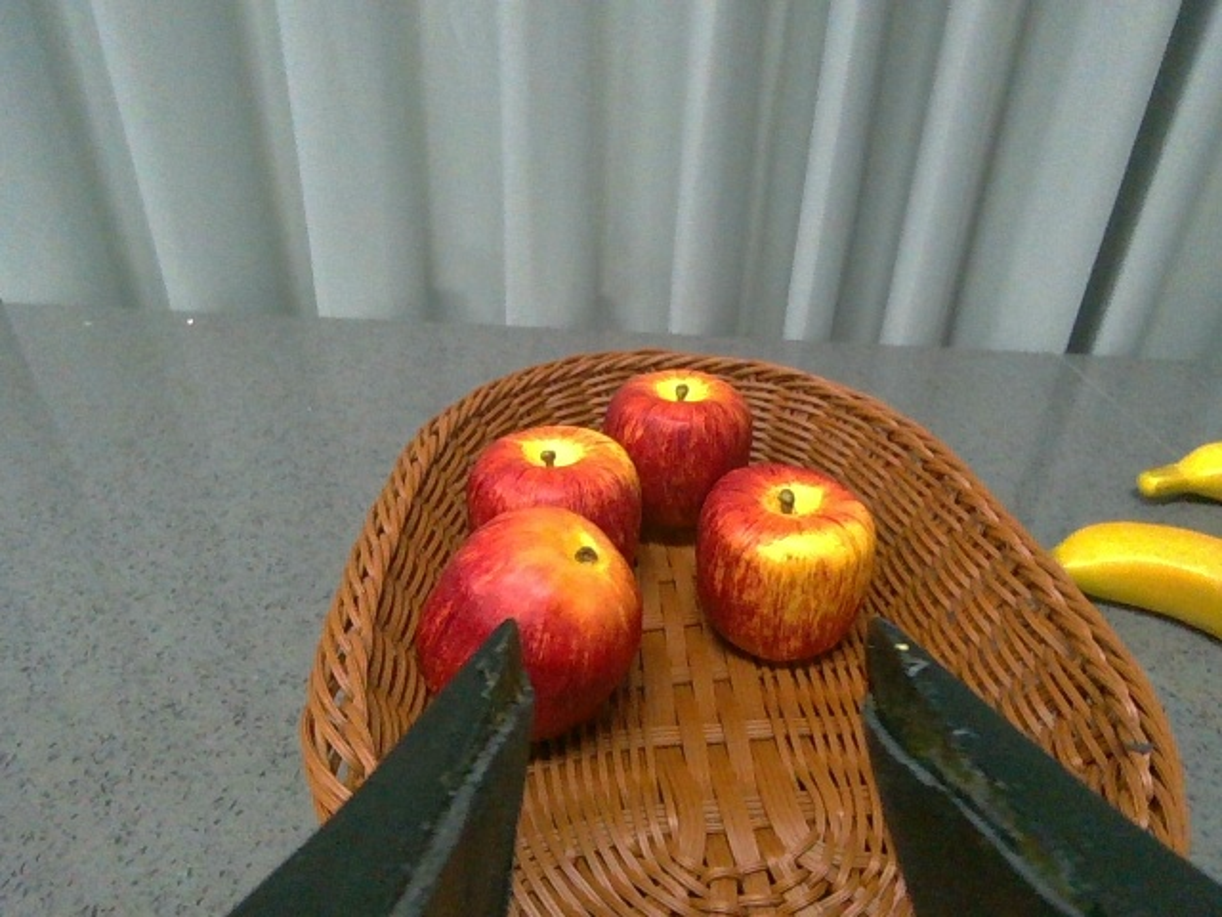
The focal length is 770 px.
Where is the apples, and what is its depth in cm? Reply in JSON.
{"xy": [783, 558], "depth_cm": 27.0}
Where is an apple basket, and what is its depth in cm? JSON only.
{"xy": [993, 572], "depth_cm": 28.1}
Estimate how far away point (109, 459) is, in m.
0.445
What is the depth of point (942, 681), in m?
0.083
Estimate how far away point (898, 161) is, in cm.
61.3
